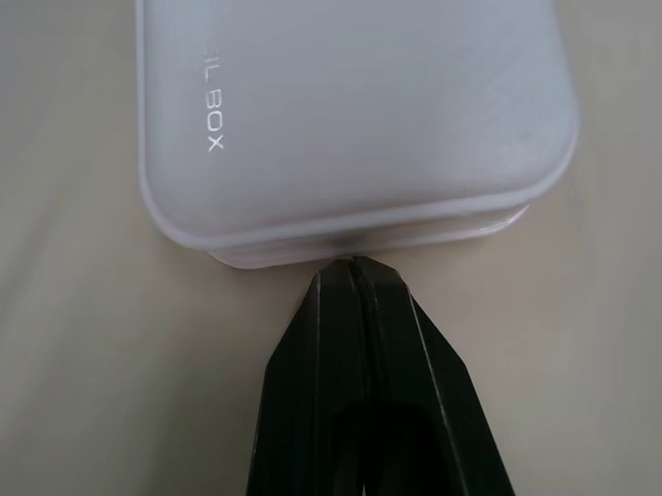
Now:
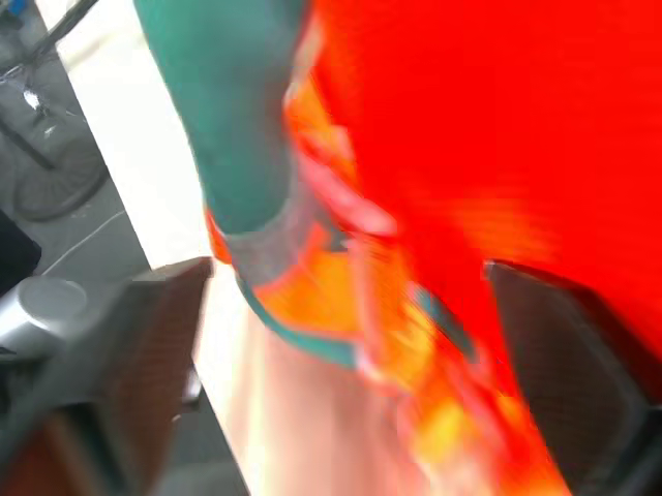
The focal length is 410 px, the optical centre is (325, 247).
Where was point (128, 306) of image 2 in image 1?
on the gripper
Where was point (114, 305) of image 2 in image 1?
on the gripper
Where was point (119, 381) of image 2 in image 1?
on the gripper
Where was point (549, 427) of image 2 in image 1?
on the gripper
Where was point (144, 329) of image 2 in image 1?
on the gripper
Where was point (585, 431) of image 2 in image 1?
on the gripper
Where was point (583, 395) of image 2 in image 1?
on the gripper
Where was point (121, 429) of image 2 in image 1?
on the gripper
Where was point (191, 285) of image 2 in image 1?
on the gripper
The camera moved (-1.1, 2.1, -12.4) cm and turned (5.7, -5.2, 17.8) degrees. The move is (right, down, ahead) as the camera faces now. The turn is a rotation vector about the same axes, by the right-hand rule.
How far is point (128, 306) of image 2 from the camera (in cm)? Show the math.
Same point in image 1: it moves with the camera, so can't triangulate
Depth ≈ 7.0 cm
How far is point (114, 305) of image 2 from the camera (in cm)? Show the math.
Same point in image 1: it moves with the camera, so can't triangulate
Depth ≈ 7.0 cm
